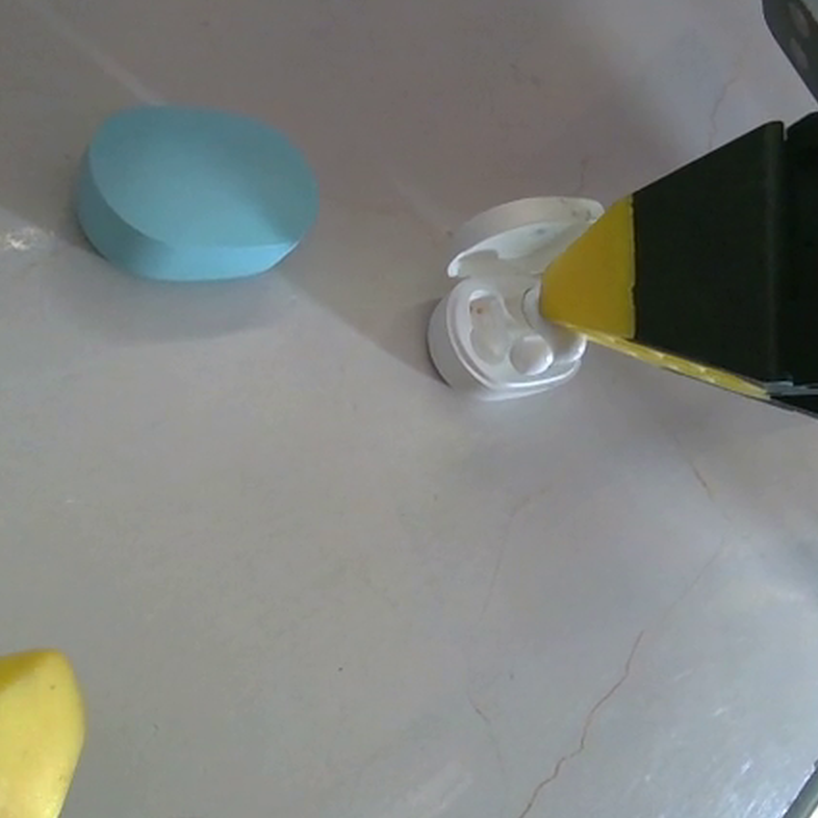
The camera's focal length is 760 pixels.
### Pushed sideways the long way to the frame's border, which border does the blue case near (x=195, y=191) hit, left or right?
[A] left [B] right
[B]

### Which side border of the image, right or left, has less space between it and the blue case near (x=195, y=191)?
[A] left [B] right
[A]

